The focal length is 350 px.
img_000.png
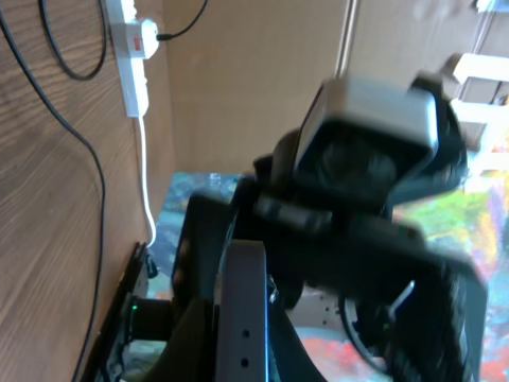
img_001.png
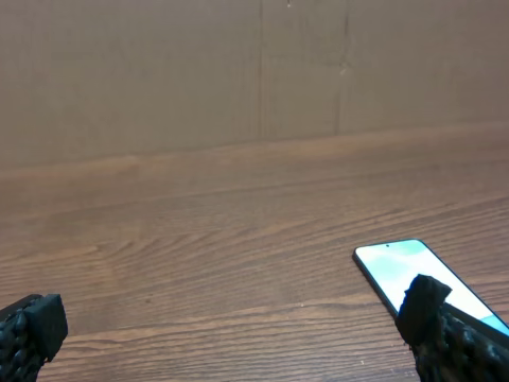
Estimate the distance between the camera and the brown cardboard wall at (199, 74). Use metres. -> Roughly 0.568 m.
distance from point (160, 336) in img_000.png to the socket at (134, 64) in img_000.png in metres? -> Roughly 0.413 m.
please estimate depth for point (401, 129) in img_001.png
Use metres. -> Roughly 0.683 m.
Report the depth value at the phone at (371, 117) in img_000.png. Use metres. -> Roughly 0.126 m.
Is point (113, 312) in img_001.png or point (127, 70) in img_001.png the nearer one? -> Point (113, 312) in img_001.png.
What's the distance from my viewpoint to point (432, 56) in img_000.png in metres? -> Roughly 0.870 m.
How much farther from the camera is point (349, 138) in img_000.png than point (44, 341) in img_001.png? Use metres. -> 0.045 m.
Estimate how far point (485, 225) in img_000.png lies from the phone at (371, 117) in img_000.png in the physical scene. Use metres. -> Roughly 1.242 m.
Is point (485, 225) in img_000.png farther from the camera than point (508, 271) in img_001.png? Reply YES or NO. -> YES.
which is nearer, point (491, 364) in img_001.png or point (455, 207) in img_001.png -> Point (491, 364) in img_001.png.
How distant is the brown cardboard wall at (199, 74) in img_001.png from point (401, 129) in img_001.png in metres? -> Roughly 0.394 m.
